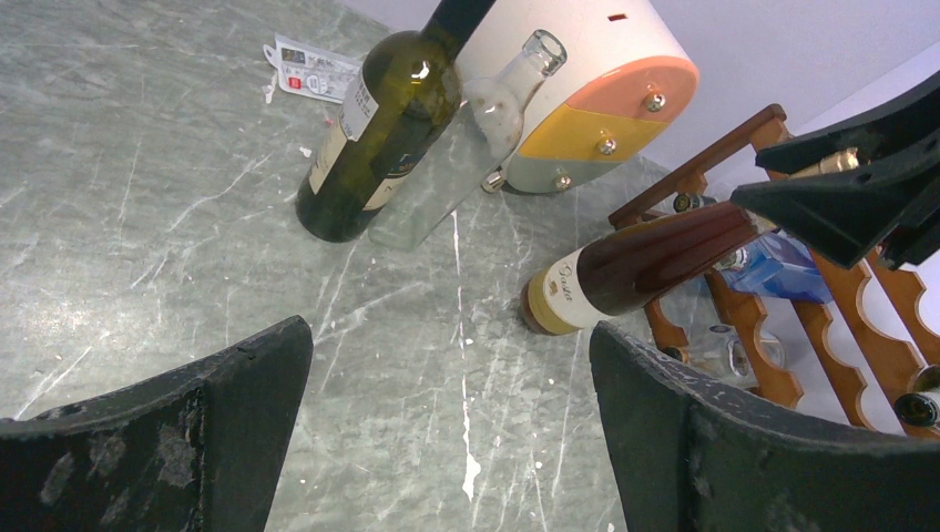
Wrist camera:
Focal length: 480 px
The uncorked dark wine bottle near (627, 266) sits 30 cm from the gripper's fingertips.
